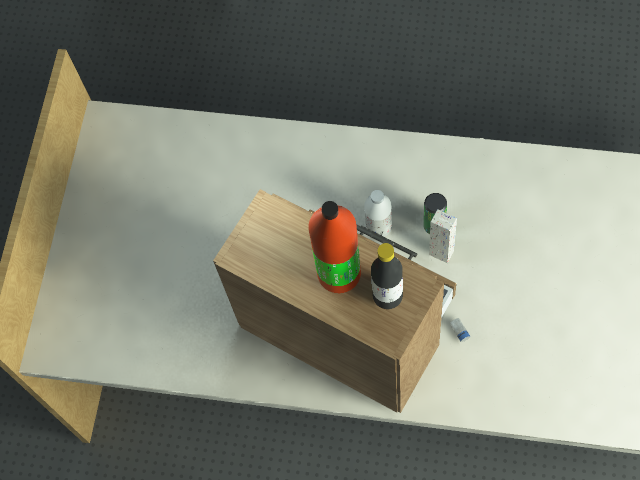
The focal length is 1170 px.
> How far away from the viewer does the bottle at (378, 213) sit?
About 2.71 m.
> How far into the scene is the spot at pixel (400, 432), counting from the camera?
Close to 3.32 m.
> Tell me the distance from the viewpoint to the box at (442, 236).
Close to 2.66 m.
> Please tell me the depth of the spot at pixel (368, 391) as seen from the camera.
It's roughly 2.63 m from the lens.
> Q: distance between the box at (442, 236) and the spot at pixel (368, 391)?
Roughly 0.39 m.
